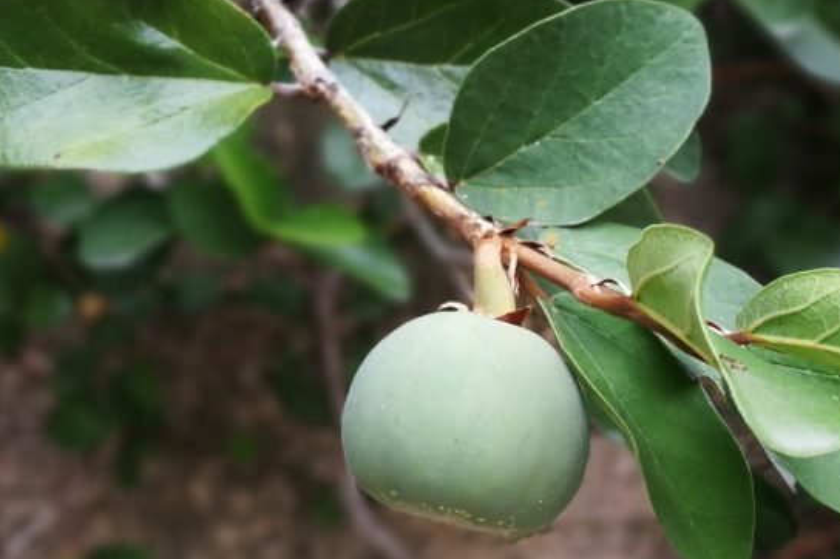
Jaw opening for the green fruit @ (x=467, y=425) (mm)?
39 millimetres
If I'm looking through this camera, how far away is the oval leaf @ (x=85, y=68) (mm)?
250 millimetres
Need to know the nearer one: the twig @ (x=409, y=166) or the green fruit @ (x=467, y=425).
the green fruit
